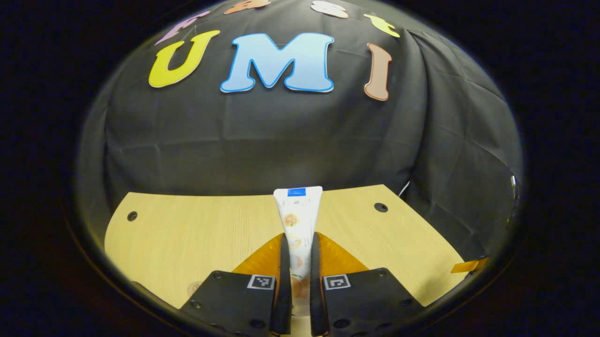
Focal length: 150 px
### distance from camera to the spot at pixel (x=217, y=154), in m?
The depth is 0.50 m.

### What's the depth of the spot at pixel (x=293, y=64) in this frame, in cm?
41 cm, roughly.

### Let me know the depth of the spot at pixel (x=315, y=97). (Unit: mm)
It's about 486 mm away.

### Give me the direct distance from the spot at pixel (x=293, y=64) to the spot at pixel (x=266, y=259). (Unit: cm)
That's roughly 61 cm.

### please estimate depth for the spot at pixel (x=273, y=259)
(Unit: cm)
9 cm, roughly.

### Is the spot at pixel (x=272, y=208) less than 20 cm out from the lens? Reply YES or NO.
NO.

